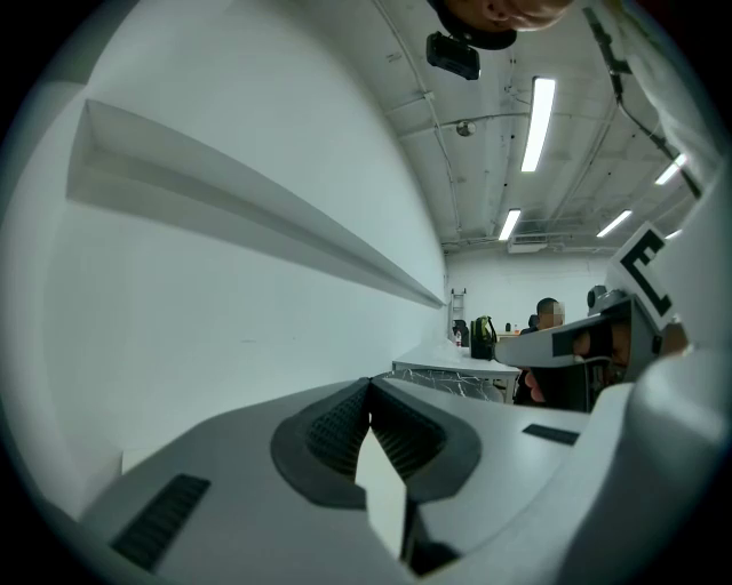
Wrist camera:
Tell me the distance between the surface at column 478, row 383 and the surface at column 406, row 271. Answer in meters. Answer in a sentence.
The distance separating the surface at column 478, row 383 and the surface at column 406, row 271 is roughly 0.95 meters.
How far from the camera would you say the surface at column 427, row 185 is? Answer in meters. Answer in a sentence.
The distance from the camera to the surface at column 427, row 185 is 2.31 meters.
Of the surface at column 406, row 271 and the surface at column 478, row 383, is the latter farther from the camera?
No.
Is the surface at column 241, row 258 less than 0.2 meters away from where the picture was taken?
No.
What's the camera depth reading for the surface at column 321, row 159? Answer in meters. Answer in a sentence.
Judging by eye, the surface at column 321, row 159 is 0.53 meters from the camera.
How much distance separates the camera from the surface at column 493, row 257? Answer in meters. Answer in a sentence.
The surface at column 493, row 257 has a depth from the camera of 4.12 meters.
